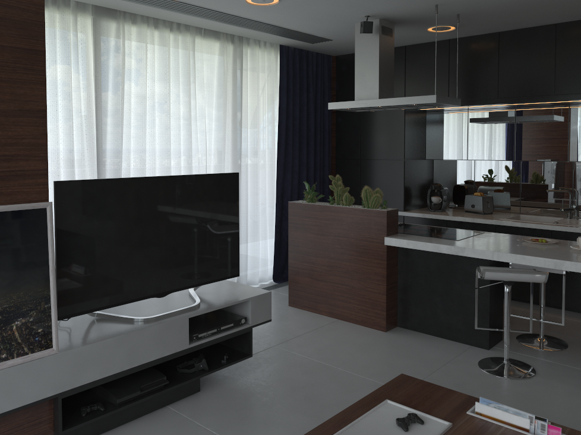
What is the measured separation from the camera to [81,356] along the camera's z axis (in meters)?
2.57

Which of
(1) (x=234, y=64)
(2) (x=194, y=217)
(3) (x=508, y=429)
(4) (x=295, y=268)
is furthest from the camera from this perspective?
(1) (x=234, y=64)

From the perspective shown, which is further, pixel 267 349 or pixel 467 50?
pixel 467 50

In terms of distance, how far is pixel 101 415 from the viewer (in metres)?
2.69

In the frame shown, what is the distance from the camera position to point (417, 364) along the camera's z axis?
3622 millimetres

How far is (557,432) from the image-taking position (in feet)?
6.90

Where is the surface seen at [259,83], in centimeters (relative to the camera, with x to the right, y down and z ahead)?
(-32, -138, 532)

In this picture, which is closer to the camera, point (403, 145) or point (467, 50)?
point (467, 50)

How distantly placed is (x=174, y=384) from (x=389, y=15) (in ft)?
10.5

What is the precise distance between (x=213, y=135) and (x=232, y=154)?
0.30 m

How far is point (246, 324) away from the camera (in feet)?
11.1

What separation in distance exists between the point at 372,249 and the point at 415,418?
2138 mm

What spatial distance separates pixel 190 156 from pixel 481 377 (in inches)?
116

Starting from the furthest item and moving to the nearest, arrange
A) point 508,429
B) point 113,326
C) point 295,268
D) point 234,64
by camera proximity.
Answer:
point 234,64, point 295,268, point 113,326, point 508,429

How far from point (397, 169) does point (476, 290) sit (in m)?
2.25

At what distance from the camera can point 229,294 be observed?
3.47 meters

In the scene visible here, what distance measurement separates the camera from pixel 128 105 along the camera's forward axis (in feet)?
14.0

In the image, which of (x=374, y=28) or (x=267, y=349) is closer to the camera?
(x=267, y=349)

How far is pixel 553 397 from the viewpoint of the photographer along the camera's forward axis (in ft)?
10.4

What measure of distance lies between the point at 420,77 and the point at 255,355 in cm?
335

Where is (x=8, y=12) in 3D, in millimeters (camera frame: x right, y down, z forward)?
(-1221, -888, 2197)

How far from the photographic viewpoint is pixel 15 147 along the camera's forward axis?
229 cm

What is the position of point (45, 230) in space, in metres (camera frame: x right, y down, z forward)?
(-1.12, 0.06, 2.41)
